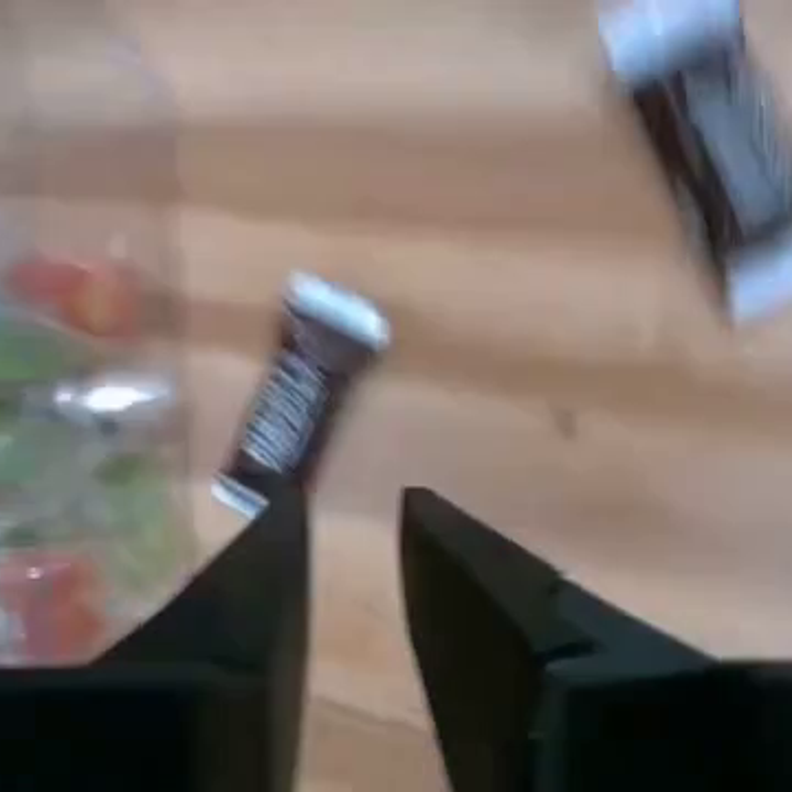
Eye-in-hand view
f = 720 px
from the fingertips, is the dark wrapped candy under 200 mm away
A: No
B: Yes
B

